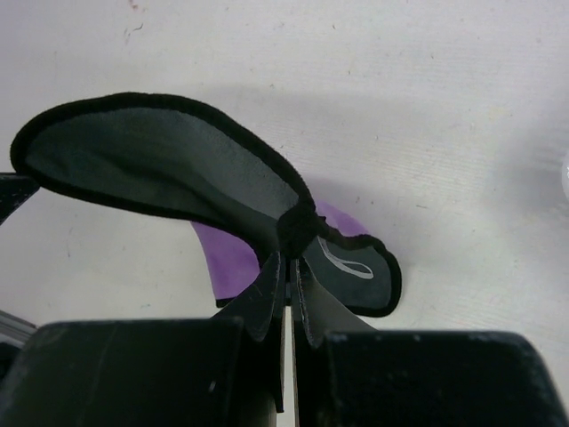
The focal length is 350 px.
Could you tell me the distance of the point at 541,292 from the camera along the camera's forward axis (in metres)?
0.31

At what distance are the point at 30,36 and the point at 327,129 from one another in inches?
18.43

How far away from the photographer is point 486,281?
0.33 meters

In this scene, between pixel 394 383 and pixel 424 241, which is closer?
pixel 394 383

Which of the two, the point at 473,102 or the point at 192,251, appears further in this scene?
the point at 192,251

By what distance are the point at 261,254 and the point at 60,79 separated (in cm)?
39.3

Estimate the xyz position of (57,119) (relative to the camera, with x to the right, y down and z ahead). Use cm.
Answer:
(-16.4, -7.0, 24.2)

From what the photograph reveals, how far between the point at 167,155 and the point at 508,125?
30.2 centimetres

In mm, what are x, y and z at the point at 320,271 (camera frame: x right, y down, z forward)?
(29, 54, 357)

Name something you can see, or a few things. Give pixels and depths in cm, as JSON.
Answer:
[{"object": "towel", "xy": [160, 165], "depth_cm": 26.6}]

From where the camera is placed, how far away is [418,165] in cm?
34.4

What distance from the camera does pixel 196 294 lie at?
0.42 meters

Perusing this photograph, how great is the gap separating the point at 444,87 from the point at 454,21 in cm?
6.4

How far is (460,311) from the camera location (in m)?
0.33

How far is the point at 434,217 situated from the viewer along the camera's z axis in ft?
1.12

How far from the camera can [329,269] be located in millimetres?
354

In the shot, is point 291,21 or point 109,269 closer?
point 291,21

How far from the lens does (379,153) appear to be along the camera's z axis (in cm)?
35.6
